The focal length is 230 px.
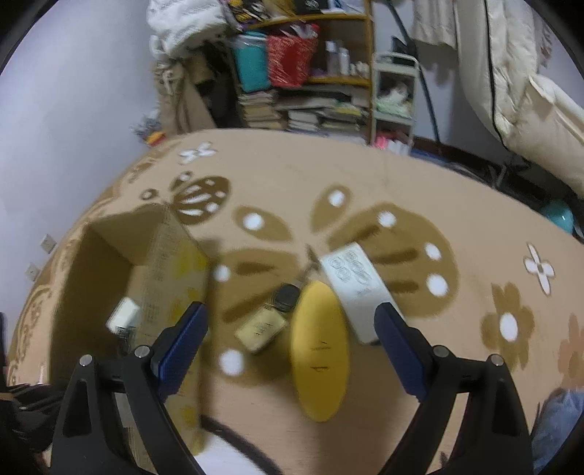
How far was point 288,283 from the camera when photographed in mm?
243

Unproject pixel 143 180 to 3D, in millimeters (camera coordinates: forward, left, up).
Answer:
(432, 346, 146)

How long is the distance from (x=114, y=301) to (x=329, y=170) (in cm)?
38.2

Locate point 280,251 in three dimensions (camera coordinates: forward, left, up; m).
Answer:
(0.272, 0.013, -0.011)

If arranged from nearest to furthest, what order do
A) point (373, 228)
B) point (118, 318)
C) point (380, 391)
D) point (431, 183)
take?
point (380, 391), point (118, 318), point (373, 228), point (431, 183)

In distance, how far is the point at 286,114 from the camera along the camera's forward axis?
1042mm

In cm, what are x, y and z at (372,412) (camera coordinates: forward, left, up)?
(15.4, -7.6, -15.6)

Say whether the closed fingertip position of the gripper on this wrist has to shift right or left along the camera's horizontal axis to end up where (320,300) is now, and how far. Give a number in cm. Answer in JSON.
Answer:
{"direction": "right", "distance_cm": 3.0}

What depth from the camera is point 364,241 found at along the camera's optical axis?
261mm

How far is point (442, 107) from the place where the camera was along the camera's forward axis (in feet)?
2.730

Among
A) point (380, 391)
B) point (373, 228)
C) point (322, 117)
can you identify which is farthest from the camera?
point (322, 117)

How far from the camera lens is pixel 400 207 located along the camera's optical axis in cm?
28.5

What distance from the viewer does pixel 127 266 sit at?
26.8cm

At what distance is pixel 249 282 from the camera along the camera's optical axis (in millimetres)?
253

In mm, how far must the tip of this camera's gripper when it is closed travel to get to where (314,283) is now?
116

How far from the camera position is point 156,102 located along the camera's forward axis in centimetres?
103.2

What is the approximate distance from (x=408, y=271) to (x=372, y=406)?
151 mm

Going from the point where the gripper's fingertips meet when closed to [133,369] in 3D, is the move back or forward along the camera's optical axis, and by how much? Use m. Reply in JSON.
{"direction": "back", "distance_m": 0.074}

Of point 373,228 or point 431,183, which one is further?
point 431,183

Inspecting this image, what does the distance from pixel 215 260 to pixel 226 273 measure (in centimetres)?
2.5

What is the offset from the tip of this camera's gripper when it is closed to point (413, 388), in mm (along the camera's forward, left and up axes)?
(-68, -45, -18)

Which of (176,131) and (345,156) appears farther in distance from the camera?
(176,131)

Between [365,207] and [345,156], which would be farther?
[345,156]

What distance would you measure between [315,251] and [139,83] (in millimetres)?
1484

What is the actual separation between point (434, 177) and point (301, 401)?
1.282ft

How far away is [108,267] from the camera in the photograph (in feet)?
0.745

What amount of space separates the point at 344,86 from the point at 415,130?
0.504 m
